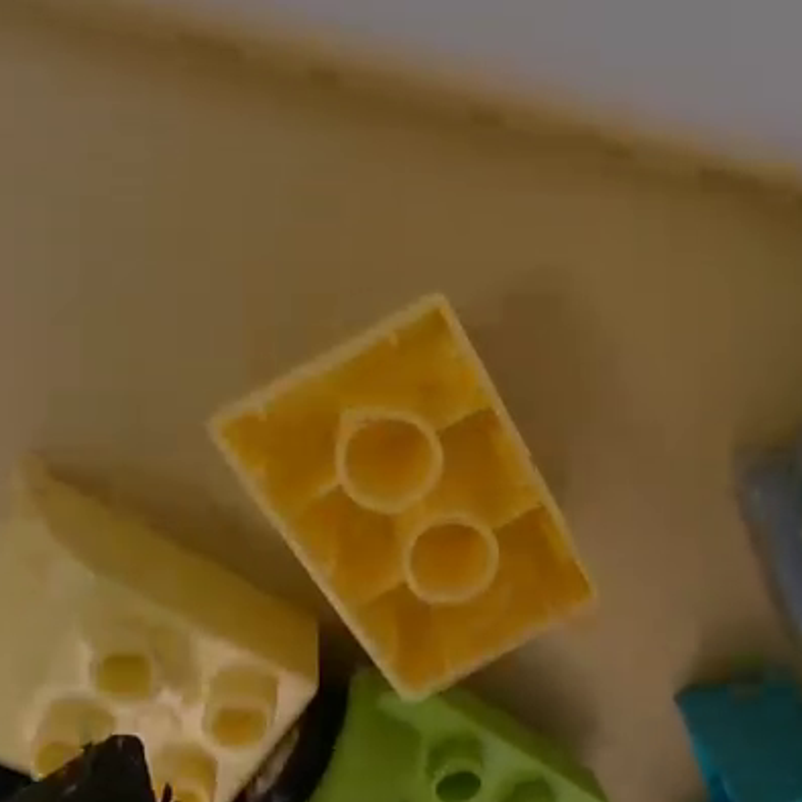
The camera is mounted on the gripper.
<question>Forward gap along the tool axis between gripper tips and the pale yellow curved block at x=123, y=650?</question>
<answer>19 mm</answer>
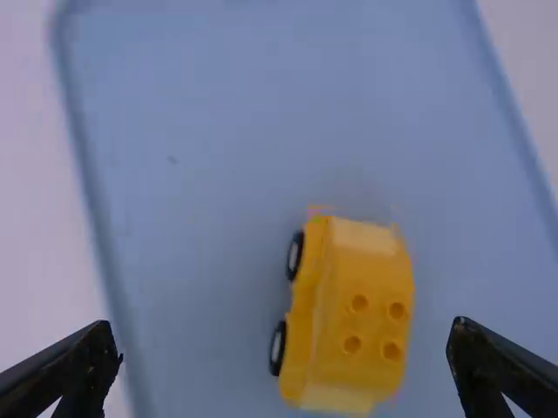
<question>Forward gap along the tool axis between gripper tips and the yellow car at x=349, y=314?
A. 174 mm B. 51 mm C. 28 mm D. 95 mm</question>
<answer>C.</answer>
